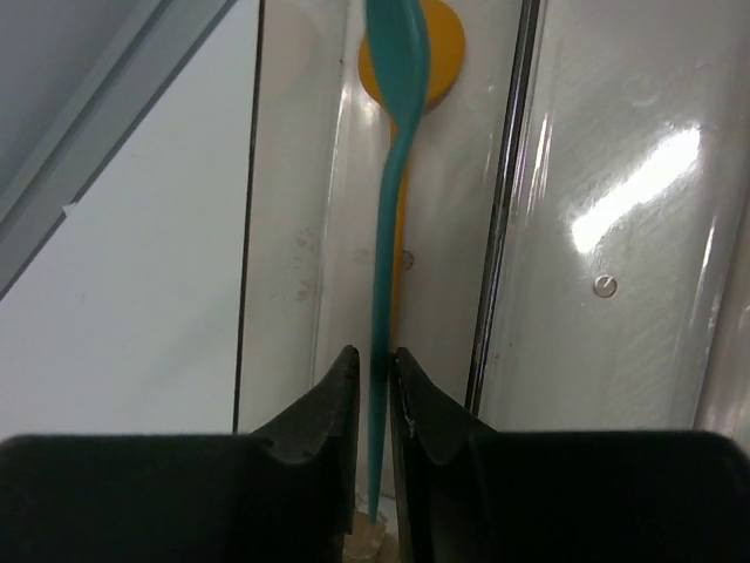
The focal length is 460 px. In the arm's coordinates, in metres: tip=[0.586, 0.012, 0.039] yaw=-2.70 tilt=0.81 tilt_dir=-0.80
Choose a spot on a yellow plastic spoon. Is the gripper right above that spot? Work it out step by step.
Yellow plastic spoon: at (447, 53)
Where the gripper would land: (411, 330)
Error right in the image ≈ 0.018 m
Error up in the image ≈ 0.106 m
Image right, in the arm's axes = (cos(yaw), sin(yaw)) = (cos(-2.70), sin(-2.70)) = (-0.904, -0.427)
Image up, in the arm's axes = (-sin(yaw), cos(yaw)) = (0.427, -0.904)
Move = error right × image right + error up × image up = 0.018 × (-0.904, -0.427) + 0.106 × (0.427, -0.904) = (0.029, -0.104) m
Target = tip + move = (0.586, 0.012) + (0.029, -0.104) = (0.615, -0.092) m
Distance to move = √(0.029² + (-0.104)²) = 0.108 m
Lined up (within 0.02 m)? 0.108 ≥ 0.02, so no
